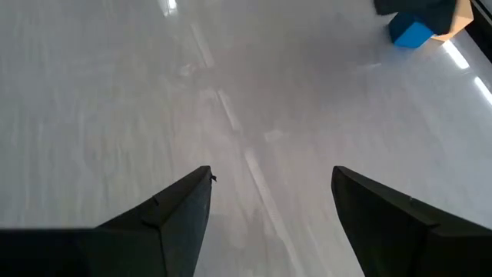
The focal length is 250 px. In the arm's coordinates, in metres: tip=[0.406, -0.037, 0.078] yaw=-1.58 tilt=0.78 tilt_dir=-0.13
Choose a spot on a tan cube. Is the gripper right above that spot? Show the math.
Tan cube: pixel (463, 15)
Where the gripper would land: (247, 208)
Error right in the picture ≈ 0.213 m
Error up in the picture ≈ 0.187 m
Picture right, in the arm's axes = (cos(yaw), sin(yaw)) = (cos(-1.58), sin(-1.58)) = (-0.009, -1.000)
Picture up, in the arm's axes = (-sin(yaw), cos(yaw)) = (1.000, -0.009)
Move = error right * picture right + error up * picture up = 0.213 * (-0.009, -1.000) + 0.187 * (1.000, -0.009) = (0.185, -0.215) m
Target = tip + move = (0.406, -0.037) + (0.185, -0.215) = (0.591, -0.252) m
Length of the move = sqrt(0.185^2 + (-0.215)^2) = 0.284 m
Lined up (within 0.02 m)? 0.284 >= 0.02, so no
